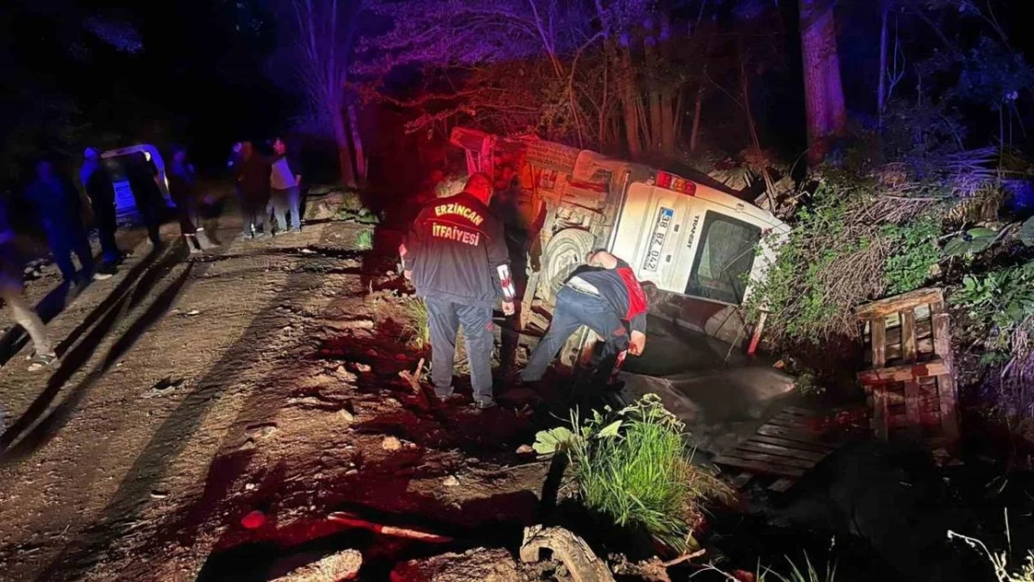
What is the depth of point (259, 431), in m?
4.420
